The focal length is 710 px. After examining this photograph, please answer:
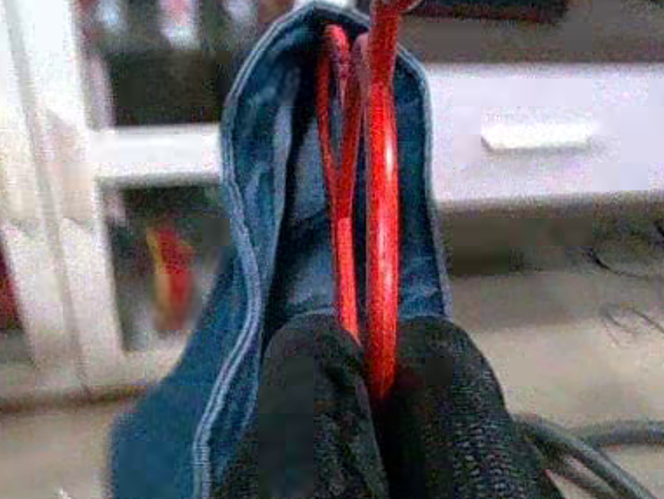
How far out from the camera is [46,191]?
85.2cm

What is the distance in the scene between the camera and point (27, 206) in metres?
0.850

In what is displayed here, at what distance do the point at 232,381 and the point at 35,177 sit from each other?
0.803 meters

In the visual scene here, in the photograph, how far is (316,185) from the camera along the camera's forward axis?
154 millimetres

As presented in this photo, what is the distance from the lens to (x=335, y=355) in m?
0.077

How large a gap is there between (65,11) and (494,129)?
53.4cm

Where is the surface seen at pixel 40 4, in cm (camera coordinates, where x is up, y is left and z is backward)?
(24.7, 29.5, -72.0)

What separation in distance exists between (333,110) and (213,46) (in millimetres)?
728

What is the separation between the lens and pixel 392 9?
0.080m

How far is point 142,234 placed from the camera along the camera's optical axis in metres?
0.981

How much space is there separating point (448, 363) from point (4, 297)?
101.7 cm

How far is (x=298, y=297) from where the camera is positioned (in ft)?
0.467

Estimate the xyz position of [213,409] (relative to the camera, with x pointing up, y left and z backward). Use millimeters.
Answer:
(-26, 20, -115)

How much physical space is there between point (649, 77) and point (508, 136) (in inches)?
7.69

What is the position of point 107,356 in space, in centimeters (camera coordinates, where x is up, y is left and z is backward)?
(-15.8, 33.2, -102.5)

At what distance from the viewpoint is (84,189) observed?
847 mm

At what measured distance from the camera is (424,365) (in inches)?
3.09
